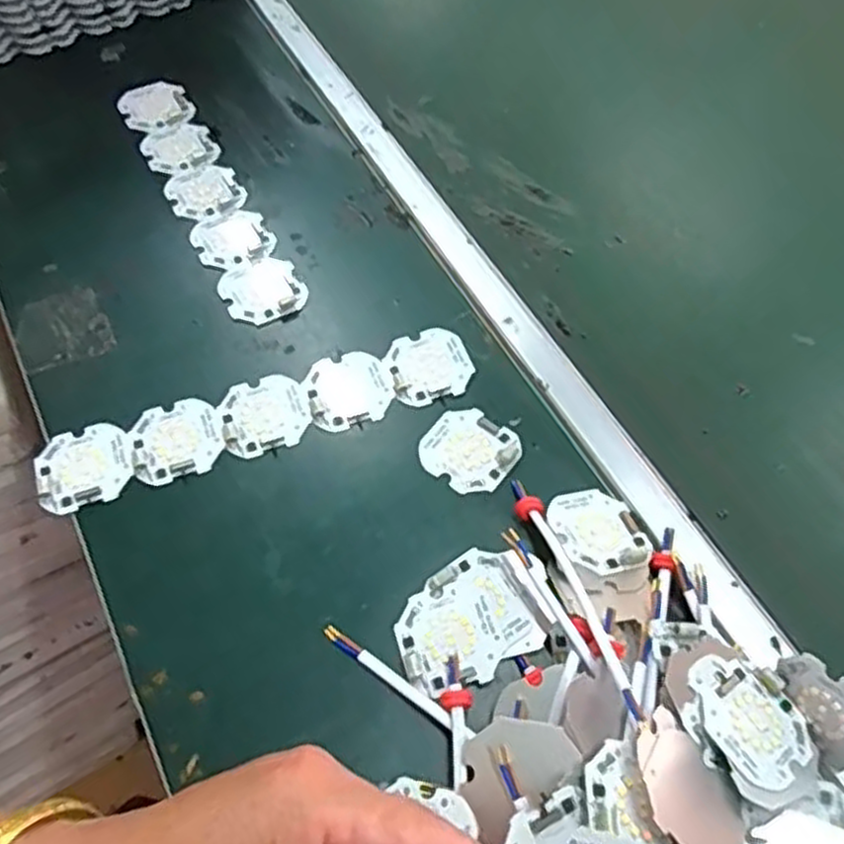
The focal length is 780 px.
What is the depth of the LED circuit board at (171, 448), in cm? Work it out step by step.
Edge pixels: (134, 455), (221, 430)
True span ≈ 4.8 cm
Span in pixels = √((221 − 134)² + (455 − 430)²) = 91 px
Distance = focal length × true span ÷ span in pixels = 780 × 4.8 ÷ 91 = 41.1 cm
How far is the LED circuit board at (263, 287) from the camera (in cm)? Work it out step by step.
Edge pixels: (228, 313), (304, 283)
True span ≈ 4.9 cm
Span in pixels = √((304 − 228)² + (313 − 283)²) = 82 px
Distance = focal length × true span ÷ span in pixels = 780 × 4.9 ÷ 82 = 46.6 cm
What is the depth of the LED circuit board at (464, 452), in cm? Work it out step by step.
Edge pixels: (432, 426), (507, 476)
True span ≈ 4.8 cm
Span in pixels = √((507 − 432)² + (476 − 426)²) = 90 px
Distance = focal length × true span ÷ span in pixels = 780 × 4.8 ÷ 90 = 41.6 cm
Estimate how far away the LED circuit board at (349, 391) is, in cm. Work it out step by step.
Edge pixels: (309, 404), (392, 380)
True span ≈ 4.8 cm
Span in pixels = √((392 − 309)² + (404 − 380)²) = 86 px
Distance = focal length × true span ÷ span in pixels = 780 × 4.8 ÷ 86 = 43.5 cm
